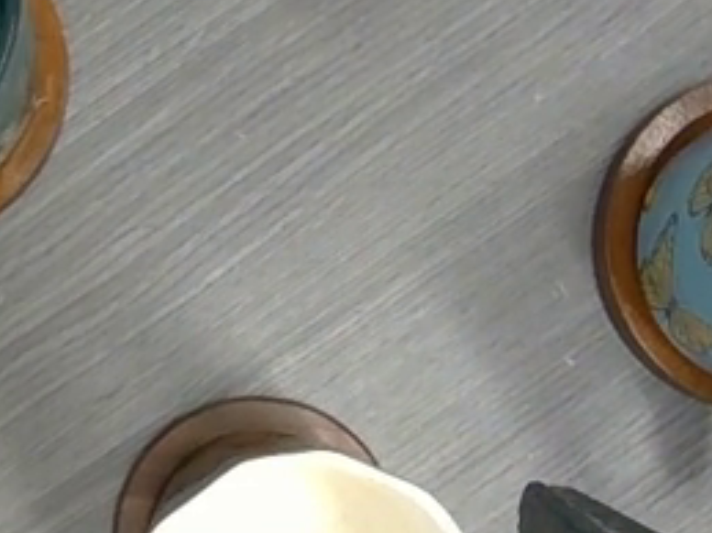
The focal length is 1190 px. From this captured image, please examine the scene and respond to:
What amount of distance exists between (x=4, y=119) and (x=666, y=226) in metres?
0.194

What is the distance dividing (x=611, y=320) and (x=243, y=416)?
4.87 inches

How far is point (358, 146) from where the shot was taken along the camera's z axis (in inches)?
15.34

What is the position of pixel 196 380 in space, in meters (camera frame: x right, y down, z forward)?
(-0.051, 0.037, 0.376)

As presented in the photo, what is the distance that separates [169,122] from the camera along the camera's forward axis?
380 mm

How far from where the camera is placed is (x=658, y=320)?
382 millimetres

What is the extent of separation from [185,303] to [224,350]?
1.9cm

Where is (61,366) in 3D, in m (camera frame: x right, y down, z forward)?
(-0.094, 0.032, 0.368)

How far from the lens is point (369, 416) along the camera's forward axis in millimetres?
384

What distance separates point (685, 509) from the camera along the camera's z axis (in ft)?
1.313

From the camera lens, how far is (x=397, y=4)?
39.5 centimetres

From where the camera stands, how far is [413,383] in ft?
1.272

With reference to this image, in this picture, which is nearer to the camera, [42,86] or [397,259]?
[42,86]

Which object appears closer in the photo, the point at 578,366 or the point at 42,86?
the point at 42,86

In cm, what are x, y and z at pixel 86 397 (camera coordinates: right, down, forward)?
(-8.6, 4.2, 36.9)

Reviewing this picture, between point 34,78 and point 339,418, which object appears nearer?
point 34,78

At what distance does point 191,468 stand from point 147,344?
4.2 centimetres

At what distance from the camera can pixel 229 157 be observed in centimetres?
38.2

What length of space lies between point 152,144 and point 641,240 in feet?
0.511

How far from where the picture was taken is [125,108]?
37.8cm

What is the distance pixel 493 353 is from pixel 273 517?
133 millimetres
